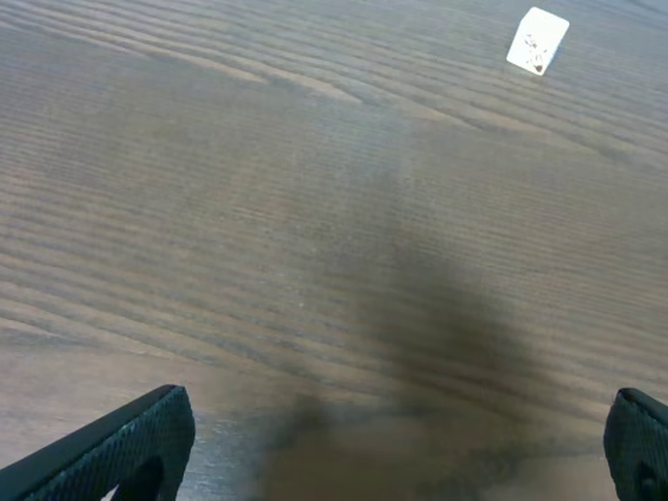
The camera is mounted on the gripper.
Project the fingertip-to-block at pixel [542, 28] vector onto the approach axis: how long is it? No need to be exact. 281 mm.
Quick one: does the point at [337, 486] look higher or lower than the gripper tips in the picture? Lower.
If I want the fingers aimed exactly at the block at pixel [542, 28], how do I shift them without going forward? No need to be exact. 103 mm to the right, 74 mm up.
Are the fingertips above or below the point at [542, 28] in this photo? Below.
